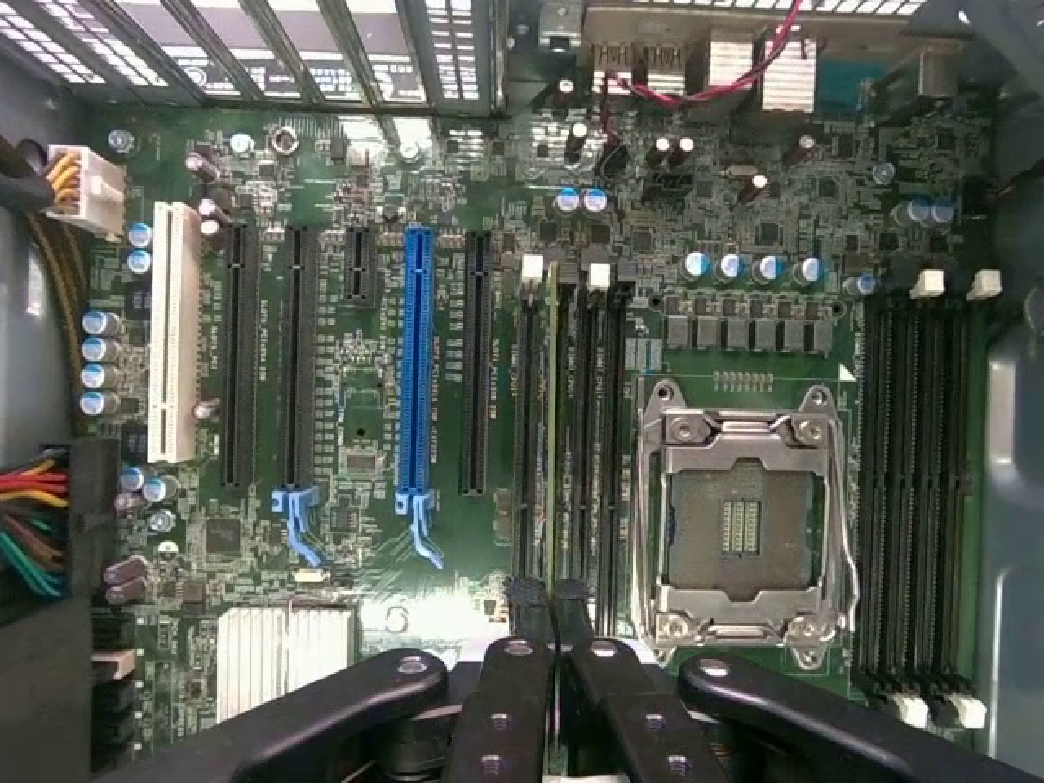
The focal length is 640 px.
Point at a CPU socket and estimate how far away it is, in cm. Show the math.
Pixel: (741, 561)
Edge pixels: (742, 645), (752, 410)
Apparent size = √((752 − 742)² + (645 − 410)²) = 235 px
Actual size ≈ 8.3 cm
Distance from the camera = focal length × actual size ÷ apparent size = 640 × 8.3 ÷ 235 = 22.6 cm
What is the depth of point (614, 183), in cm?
22.9
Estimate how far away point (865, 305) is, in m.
0.231
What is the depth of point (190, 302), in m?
0.216
